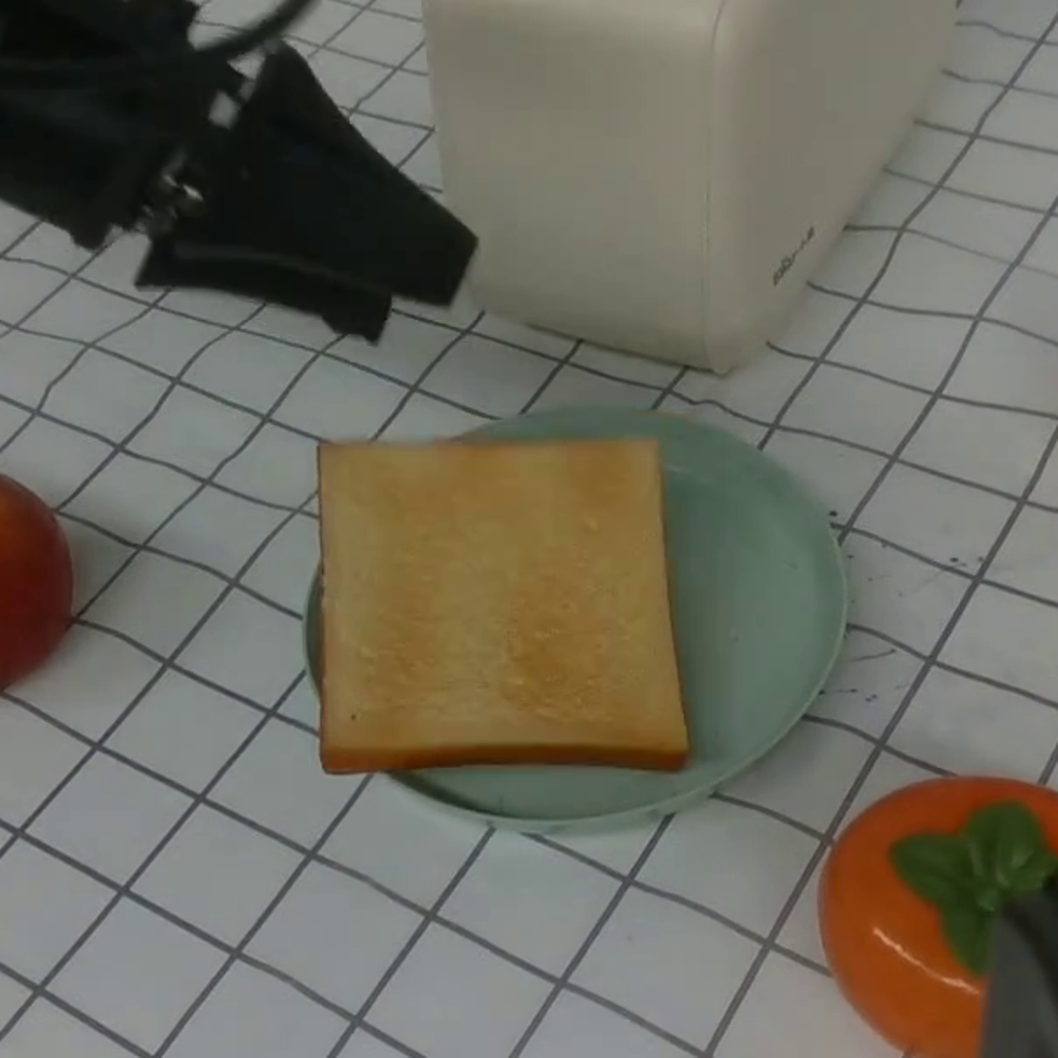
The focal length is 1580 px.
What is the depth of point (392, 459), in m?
0.557
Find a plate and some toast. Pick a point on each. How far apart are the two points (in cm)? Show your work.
Plate: at (756, 567), depth: about 55.7 cm
Toast: at (499, 619), depth: about 52.2 cm
Gap in the image plane: about 9.3 cm
Depth gap = 55.7 - 52.2 = 3.5 cm
Straight-line distance = sqrt(gap in the image plane^2 + depth gap^2) = sqrt(9.3^2 + 3.5^2) = 9.9 cm
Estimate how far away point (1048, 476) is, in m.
0.568
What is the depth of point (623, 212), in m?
0.563
